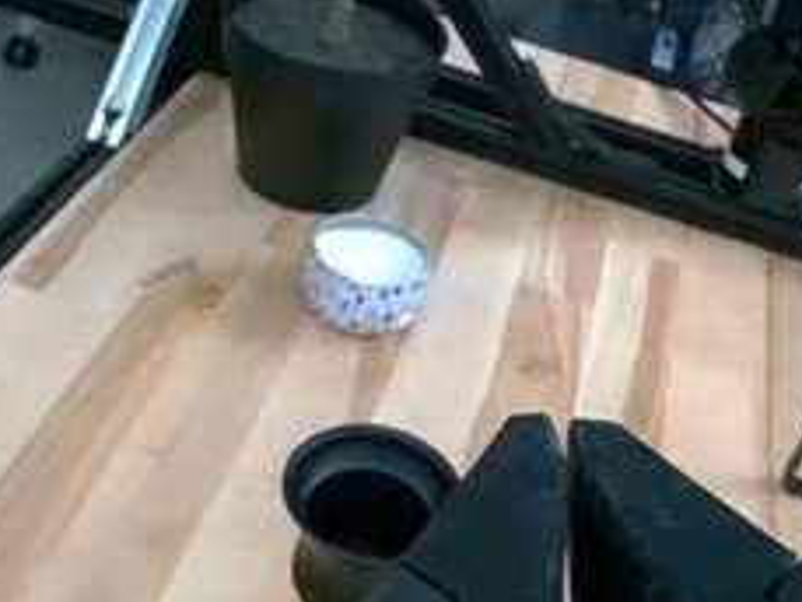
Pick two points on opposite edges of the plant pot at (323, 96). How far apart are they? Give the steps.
Physical size ≈ 10.0 cm
Edge pixels: (224, 43), (404, 129)
Apparent size = √((404 − 224)² + (129 − 43)²) = 199 px
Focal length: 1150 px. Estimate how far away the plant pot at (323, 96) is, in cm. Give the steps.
Depth = focal length × physical size / apparent size = 1150 × 10.0 / 199 = 57.8 cm
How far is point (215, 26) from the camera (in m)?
0.688
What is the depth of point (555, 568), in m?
0.075
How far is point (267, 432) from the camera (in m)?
0.487
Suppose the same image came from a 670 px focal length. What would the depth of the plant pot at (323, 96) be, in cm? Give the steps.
Depth = focal length × physical size / apparent size = 670 × 10.0 / 199 = 33.7 cm
